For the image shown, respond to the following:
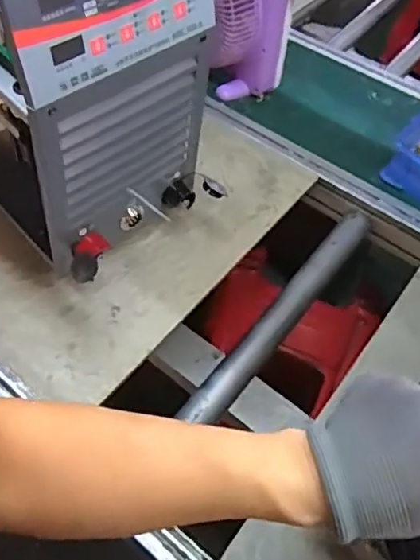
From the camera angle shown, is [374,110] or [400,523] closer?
[400,523]

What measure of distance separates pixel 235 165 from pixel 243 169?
1.7 cm

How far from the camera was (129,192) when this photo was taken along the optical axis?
0.754 m

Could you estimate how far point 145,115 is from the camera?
0.680 metres

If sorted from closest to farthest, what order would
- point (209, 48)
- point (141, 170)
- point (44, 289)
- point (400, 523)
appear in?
point (400, 523) < point (141, 170) < point (44, 289) < point (209, 48)

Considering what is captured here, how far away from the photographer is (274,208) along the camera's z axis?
3.137 feet

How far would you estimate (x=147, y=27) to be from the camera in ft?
1.915

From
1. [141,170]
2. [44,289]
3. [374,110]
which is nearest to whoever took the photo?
[141,170]

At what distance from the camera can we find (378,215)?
1.005 meters

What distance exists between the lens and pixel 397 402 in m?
0.328

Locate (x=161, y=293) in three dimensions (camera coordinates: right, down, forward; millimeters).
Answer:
(-76, 16, 847)

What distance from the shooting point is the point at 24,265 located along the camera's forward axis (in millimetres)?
835

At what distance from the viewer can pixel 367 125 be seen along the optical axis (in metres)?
1.173

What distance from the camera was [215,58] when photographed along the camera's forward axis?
3.574 ft

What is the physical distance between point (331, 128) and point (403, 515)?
0.872 meters

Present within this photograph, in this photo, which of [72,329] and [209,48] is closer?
[72,329]

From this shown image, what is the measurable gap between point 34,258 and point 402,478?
657 mm

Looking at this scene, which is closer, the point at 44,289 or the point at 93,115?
the point at 93,115

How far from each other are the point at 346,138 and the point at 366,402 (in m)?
0.817

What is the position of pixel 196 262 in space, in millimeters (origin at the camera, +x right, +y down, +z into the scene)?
(-24, -30, 875)

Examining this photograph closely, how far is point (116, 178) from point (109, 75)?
160mm

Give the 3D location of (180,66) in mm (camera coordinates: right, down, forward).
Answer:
(-37, -263, 663)

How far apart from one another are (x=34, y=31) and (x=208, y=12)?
0.232 metres
